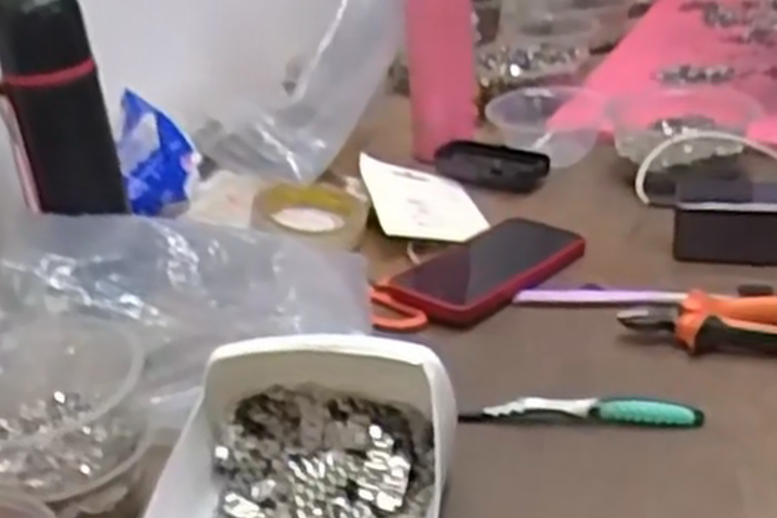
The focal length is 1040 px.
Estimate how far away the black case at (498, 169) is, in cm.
100.3
